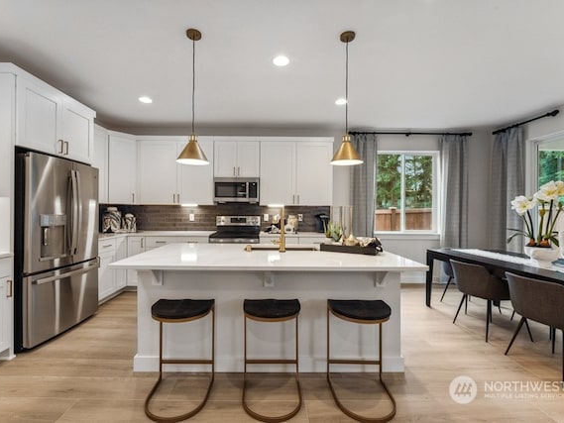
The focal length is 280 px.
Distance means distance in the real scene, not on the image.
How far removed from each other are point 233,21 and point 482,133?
15.6ft

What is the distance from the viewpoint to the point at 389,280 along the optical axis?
2.21 metres

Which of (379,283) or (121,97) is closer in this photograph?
(379,283)

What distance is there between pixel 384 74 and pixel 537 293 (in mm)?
2303

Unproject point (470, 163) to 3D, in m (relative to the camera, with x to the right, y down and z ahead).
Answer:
(3.20, -0.81, 4.96)

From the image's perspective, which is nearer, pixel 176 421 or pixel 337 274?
pixel 176 421

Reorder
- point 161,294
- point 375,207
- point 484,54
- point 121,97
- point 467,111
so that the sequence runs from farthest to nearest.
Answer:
point 375,207, point 467,111, point 121,97, point 484,54, point 161,294

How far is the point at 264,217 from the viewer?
4702 millimetres

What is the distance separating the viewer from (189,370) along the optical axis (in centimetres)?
216

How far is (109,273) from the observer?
374 centimetres

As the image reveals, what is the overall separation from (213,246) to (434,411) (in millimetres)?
2082

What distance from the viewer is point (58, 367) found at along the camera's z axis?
2.18 metres

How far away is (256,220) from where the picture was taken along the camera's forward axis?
4591 mm

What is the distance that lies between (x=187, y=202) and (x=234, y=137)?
4.15 ft

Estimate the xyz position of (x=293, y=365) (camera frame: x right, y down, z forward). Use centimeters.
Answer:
(9, 120, 221)

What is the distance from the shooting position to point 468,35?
227 cm

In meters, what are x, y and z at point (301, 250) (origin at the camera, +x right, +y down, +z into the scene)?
(0.17, 0.35, 2.56)

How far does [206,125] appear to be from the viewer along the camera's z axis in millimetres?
4530

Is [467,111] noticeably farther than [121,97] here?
Yes

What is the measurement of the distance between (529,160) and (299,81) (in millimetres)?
3903

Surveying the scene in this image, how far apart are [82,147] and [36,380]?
2.27 meters

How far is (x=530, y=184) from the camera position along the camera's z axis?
4.45 m

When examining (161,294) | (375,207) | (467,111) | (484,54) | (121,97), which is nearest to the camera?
(161,294)
